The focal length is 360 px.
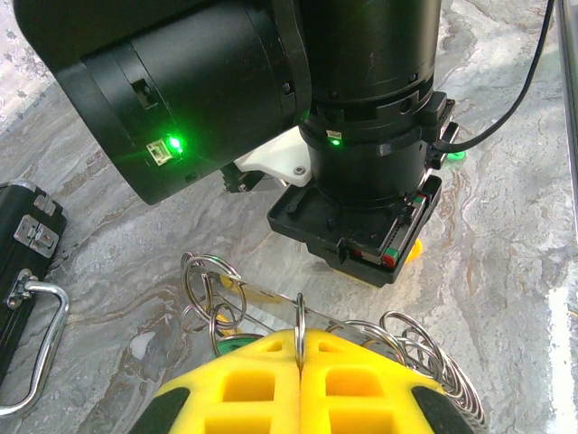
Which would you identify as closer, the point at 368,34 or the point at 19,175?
the point at 368,34

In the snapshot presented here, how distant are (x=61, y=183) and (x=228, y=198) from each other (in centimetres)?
23.2

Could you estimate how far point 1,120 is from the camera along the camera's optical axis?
1.778 ft

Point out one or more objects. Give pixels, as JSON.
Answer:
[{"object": "keyring", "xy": [298, 316]}]

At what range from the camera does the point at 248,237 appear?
1.014 ft

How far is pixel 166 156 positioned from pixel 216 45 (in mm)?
31

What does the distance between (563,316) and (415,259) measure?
3.66 inches

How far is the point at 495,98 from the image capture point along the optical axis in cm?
33.2

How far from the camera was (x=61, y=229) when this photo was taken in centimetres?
36.4

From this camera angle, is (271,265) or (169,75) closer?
(169,75)

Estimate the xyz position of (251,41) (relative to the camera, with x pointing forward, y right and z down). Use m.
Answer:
(0.090, -0.011, -0.045)

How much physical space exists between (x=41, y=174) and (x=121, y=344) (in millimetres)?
290

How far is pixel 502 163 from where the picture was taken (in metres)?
0.289

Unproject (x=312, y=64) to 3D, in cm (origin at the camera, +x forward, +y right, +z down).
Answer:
(12.1, 0.7, -5.2)

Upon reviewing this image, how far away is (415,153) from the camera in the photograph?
15.0 centimetres

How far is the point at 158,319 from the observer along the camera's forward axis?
28.4cm

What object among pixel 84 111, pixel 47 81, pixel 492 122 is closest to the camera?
pixel 84 111

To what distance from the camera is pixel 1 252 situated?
295 mm
